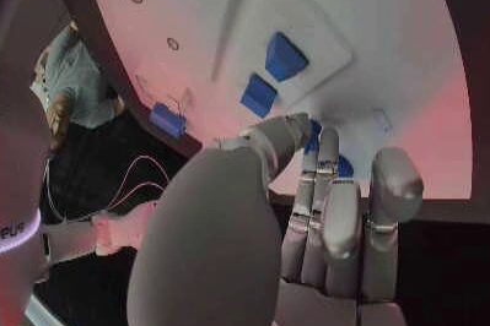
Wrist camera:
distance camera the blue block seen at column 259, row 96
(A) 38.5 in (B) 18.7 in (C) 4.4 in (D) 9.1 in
C
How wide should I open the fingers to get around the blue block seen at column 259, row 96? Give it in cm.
2.1 cm
